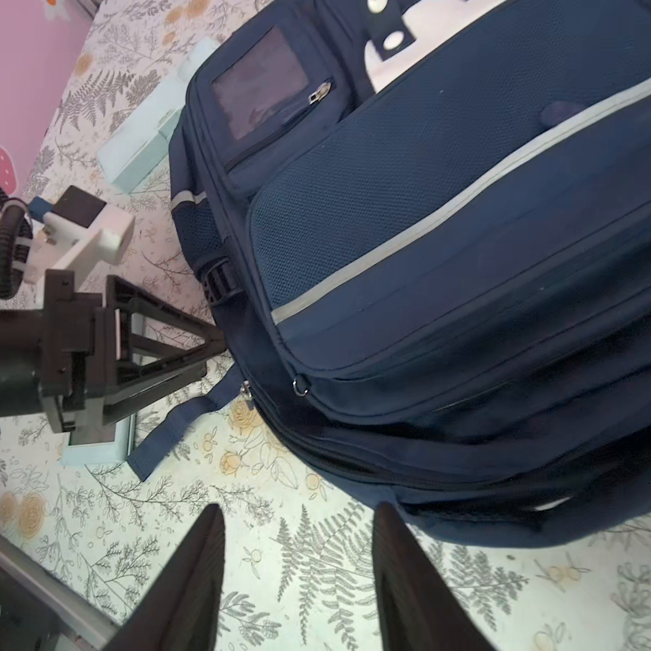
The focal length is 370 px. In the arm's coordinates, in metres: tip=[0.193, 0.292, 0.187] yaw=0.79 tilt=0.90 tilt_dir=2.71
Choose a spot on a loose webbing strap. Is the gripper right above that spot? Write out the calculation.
Loose webbing strap: at (178, 429)
Where the gripper would land: (377, 493)
Offset right in the image ≈ -0.176 m
Offset up in the image ≈ 0.040 m
Image right, in the arm's axes = (cos(yaw), sin(yaw)) = (cos(0.79), sin(0.79)) = (0.704, 0.710)
Image up, in the arm's axes = (-sin(yaw), cos(yaw)) = (-0.710, 0.704)
Move = offset right × image right + offset up × image up = -0.176 × (0.704, 0.710) + 0.040 × (-0.710, 0.704) = (-0.152, -0.097) m
Goal = tip + move = (0.193, 0.292) + (-0.152, -0.097) = (0.041, 0.195) m
Length of the move = √((-0.152)² + (-0.097)²) = 0.180 m
Lined up (within 0.02 m)? 0.180 ≥ 0.02, so no
